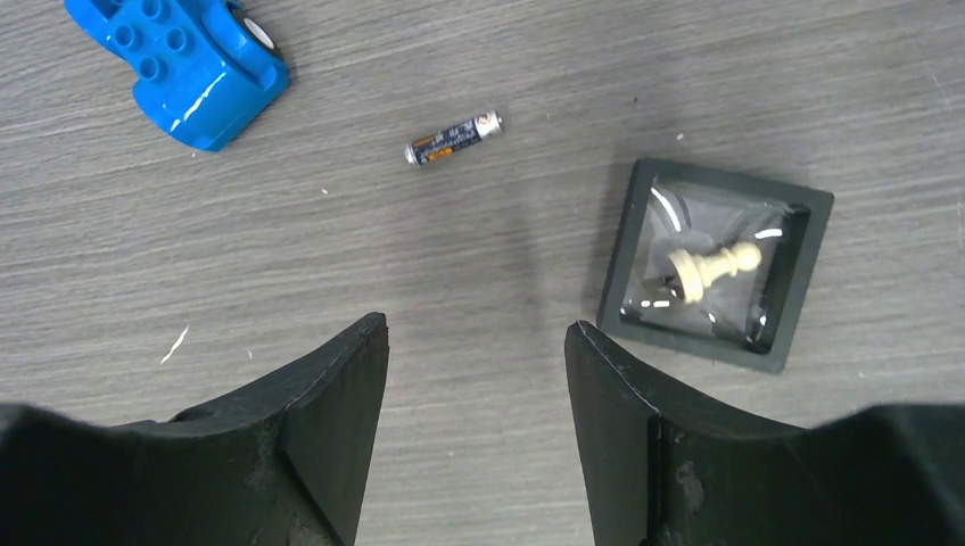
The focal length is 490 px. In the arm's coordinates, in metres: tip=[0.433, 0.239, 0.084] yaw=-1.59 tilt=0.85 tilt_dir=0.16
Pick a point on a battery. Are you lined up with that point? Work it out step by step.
Battery: pixel (440, 145)
Spot straight below the gripper: (508, 305)
Error right in the picture ≈ -0.027 m
Error up in the picture ≈ 0.067 m
Picture right, in the arm's axes = (cos(yaw), sin(yaw)) = (cos(-1.59), sin(-1.59)) = (-0.019, -1.000)
Picture up, in the arm's axes = (-sin(yaw), cos(yaw)) = (1.000, -0.019)
Move = error right × picture right + error up × picture up = -0.027 × (-0.019, -1.000) + 0.067 × (1.000, -0.019) = (0.068, 0.026) m
Target = tip + move = (0.433, 0.239) + (0.068, 0.026) = (0.501, 0.265) m
Length of the move = √(0.068² + 0.026²) = 0.073 m
Lined up (within 0.02 m)? 0.073 ≥ 0.02, so no
